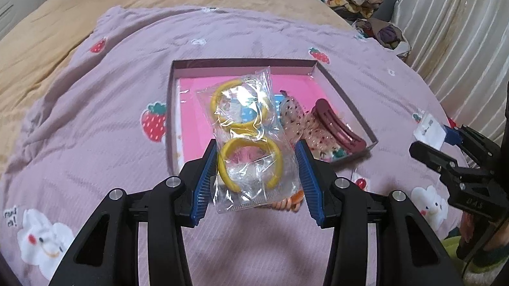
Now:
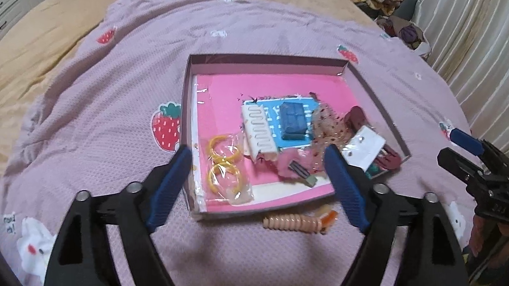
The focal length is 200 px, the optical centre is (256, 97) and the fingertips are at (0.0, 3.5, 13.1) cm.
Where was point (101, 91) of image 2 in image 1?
[96, 94]
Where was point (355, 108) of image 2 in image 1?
[320, 100]
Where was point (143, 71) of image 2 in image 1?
[133, 75]
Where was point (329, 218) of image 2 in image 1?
[298, 198]
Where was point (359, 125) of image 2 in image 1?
[325, 115]
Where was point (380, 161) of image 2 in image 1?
[345, 145]
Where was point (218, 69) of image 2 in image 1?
[198, 72]
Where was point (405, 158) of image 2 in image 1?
[372, 144]
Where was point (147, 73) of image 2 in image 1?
[136, 78]
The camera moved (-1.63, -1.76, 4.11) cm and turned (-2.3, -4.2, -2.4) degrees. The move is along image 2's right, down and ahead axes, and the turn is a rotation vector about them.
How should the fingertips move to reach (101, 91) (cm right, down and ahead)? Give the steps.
In image 1: (96, 94)
Lens distortion: too large to triangulate
Depth: about 23.9 cm
Right of the camera: about -23.9 cm
Down from the camera: about -0.9 cm
Offset = (right, down, depth) - fingertips = (-23.9, -0.9, 23.9) - (0.0, 3.5, 13.1) = (-23.9, -4.4, 10.8) cm
Between the fingers? no
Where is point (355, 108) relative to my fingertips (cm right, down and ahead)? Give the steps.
In image 1: (320, 100)
Lens distortion: too large to triangulate
Depth: about 25.2 cm
Right of the camera: about 13.6 cm
Down from the camera: about 1.6 cm
Offset = (right, down, depth) - fingertips = (13.6, 1.6, 25.2) - (0.0, 3.5, 13.1) = (13.6, -1.9, 12.1) cm
Between the fingers? no
